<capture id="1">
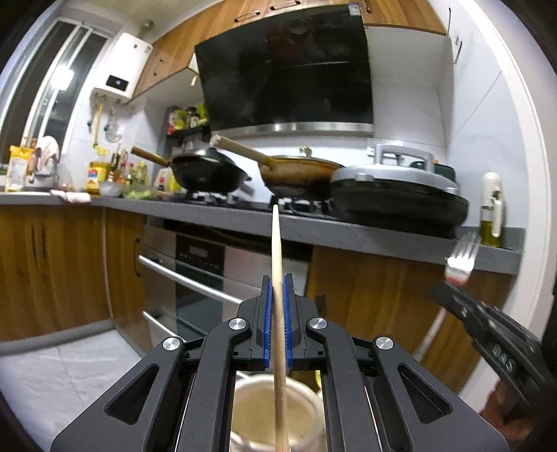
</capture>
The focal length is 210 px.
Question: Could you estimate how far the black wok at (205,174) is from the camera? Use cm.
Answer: 85.1

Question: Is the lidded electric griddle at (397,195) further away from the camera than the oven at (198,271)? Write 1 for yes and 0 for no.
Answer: 0

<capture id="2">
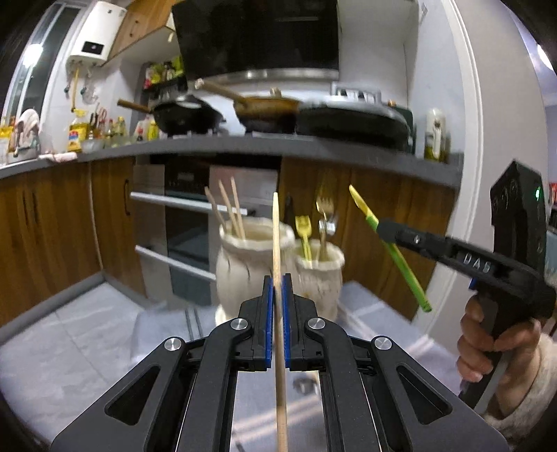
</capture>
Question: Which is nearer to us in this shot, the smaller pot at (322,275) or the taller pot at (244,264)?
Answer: taller pot

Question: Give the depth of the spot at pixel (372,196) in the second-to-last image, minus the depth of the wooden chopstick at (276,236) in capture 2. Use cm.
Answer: 15.1

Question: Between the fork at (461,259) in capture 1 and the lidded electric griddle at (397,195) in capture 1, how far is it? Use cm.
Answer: 17.7

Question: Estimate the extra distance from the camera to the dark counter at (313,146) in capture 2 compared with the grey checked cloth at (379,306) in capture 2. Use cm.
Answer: 8.1

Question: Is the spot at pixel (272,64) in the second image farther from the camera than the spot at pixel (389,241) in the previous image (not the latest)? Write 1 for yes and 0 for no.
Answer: 1

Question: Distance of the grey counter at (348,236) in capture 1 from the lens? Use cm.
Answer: 35.2

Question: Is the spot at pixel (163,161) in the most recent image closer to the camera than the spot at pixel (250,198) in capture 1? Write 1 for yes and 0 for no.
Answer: 1

